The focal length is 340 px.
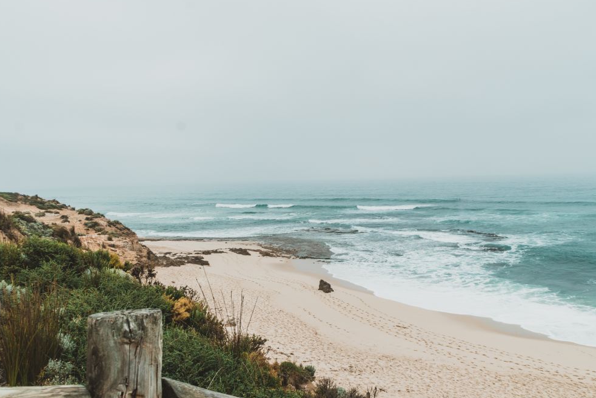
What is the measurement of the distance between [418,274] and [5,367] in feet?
63.0

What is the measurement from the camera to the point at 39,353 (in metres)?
2.97

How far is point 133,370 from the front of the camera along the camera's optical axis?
1.66m

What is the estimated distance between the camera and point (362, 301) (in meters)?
14.9

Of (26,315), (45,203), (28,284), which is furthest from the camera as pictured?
(45,203)

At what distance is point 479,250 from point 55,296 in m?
26.4

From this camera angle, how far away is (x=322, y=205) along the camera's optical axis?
60986 millimetres

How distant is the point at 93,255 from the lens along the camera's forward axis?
809 cm

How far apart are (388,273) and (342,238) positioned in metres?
11.8

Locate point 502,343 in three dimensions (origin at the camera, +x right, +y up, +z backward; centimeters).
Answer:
(677, -476, -1114)

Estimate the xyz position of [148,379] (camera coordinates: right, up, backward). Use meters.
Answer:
(-0.75, -0.90, -1.71)

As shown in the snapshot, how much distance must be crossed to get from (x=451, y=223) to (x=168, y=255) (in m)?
29.8

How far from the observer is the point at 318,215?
49311 mm

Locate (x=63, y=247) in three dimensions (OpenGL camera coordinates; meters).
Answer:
(-5.05, -1.05, -7.40)

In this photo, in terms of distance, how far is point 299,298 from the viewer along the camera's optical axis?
50.2 feet

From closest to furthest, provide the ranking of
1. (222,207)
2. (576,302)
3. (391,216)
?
(576,302) < (391,216) < (222,207)

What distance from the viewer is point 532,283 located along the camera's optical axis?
17.5 meters

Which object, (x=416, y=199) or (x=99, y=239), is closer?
(x=99, y=239)

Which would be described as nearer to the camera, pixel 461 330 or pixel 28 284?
pixel 28 284

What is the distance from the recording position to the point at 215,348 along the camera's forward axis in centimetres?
515

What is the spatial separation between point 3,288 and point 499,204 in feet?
202

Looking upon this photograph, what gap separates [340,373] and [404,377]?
5.37 feet

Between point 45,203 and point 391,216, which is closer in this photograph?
point 45,203
